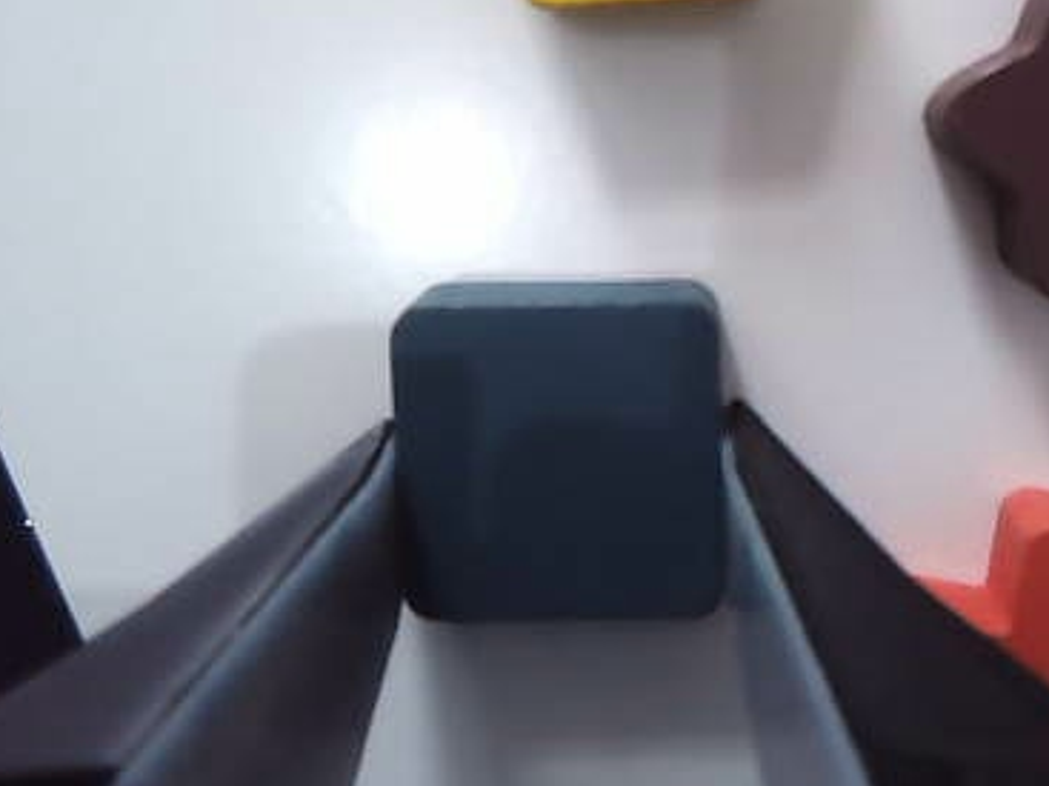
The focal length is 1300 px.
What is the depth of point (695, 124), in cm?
13.7
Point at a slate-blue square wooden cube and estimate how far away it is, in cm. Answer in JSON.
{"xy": [555, 401], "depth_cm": 12.6}
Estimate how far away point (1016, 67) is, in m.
0.121
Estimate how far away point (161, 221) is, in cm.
14.4
